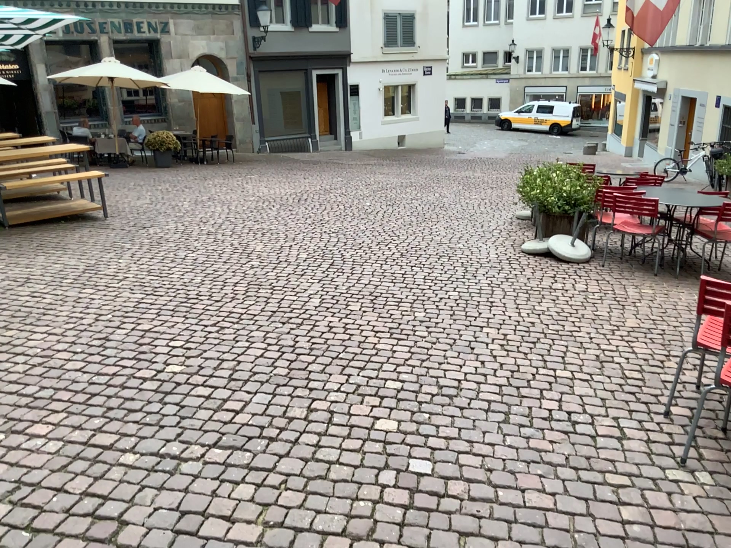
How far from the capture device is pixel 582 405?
3.17 metres

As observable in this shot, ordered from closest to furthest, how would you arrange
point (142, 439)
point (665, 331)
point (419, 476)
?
point (419, 476) → point (142, 439) → point (665, 331)

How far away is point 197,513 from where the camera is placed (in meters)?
2.23

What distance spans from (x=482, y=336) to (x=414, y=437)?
4.96ft

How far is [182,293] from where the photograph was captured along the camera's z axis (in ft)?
16.4

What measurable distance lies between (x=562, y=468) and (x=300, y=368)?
1588 mm

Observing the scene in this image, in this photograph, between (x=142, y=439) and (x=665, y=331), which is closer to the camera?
(x=142, y=439)

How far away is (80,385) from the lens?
10.7 ft

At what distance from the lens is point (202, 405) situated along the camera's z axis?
10.1 feet

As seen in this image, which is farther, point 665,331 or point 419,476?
point 665,331

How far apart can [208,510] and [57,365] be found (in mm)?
1774

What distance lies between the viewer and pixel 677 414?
10.2ft

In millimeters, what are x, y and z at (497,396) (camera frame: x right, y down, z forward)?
(739, 658, 3252)

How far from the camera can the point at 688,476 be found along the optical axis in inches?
99.9

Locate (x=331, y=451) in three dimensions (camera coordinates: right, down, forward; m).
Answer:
(-0.12, 0.78, 2.69)

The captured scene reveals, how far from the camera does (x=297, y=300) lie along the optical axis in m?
4.95

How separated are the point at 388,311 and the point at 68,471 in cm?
270

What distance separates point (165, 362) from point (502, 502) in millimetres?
2134

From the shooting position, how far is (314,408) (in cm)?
308

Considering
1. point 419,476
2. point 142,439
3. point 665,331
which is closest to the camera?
point 419,476

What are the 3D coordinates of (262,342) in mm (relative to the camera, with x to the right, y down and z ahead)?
(-633, 447, 3963)

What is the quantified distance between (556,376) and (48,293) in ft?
13.0
